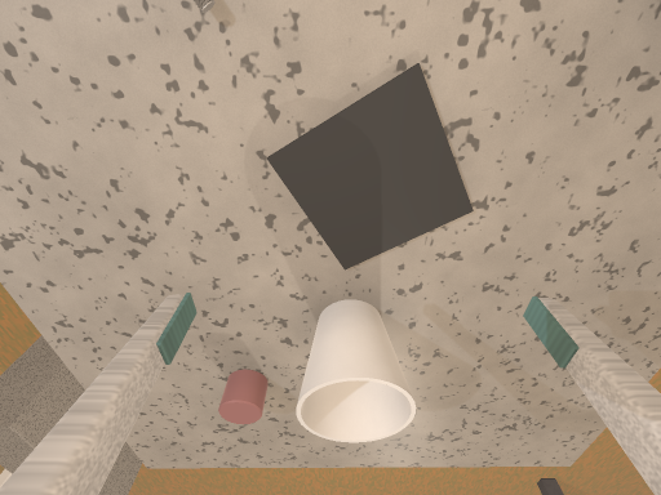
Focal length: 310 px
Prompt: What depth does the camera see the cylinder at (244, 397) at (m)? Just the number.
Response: 0.273

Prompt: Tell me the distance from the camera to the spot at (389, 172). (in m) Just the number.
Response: 0.186

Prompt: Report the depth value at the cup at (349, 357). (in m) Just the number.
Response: 0.190

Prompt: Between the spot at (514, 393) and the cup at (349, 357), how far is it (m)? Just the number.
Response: 0.237

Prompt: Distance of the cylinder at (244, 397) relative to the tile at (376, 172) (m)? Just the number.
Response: 0.226

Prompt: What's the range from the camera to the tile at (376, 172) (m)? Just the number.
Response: 0.186

